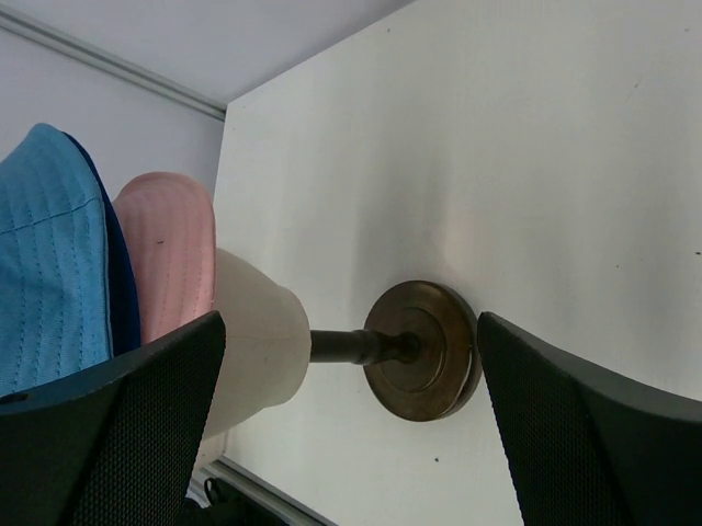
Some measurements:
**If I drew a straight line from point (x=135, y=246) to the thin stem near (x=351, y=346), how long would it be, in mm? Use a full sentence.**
The direct distance between point (x=135, y=246) and the thin stem near (x=351, y=346) works out to 263 mm.

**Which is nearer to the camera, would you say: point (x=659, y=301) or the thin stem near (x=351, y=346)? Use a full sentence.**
From the camera's viewpoint, the closer of point (x=659, y=301) and the thin stem near (x=351, y=346) is point (x=659, y=301).

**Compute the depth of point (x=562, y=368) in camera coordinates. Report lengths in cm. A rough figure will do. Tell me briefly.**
Point (x=562, y=368) appears at a camera distance of 9 cm.

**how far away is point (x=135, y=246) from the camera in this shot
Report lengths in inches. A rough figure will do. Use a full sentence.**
Seen from the camera, point (x=135, y=246) lies at a depth of 8 in.

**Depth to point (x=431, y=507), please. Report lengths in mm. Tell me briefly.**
Point (x=431, y=507) is at a depth of 452 mm.

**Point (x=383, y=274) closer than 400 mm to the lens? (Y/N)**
N

